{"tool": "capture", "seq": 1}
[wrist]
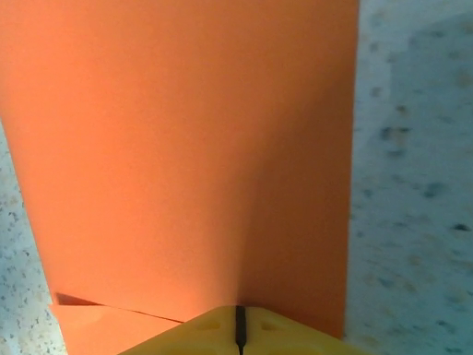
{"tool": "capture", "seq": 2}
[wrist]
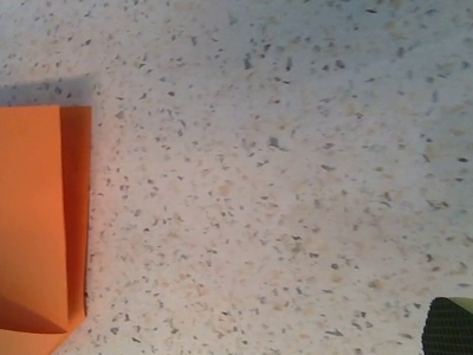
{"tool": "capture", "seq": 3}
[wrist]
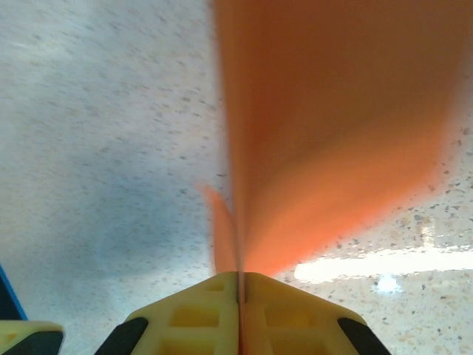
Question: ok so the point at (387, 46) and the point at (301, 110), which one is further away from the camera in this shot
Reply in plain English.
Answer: I'd go with the point at (301, 110).

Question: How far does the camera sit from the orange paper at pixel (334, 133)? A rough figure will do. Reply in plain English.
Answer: 0.13 m from the camera.

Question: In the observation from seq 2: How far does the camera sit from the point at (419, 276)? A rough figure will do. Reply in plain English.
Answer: About 0.15 m.

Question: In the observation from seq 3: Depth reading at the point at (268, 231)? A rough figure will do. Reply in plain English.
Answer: Around 0.17 m.

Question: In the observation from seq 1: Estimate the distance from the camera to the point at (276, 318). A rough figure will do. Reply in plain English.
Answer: About 0.08 m.

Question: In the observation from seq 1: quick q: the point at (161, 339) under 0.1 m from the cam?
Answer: Yes

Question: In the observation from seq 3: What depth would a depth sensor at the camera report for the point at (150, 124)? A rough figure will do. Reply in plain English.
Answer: Roughly 0.21 m from the viewpoint.

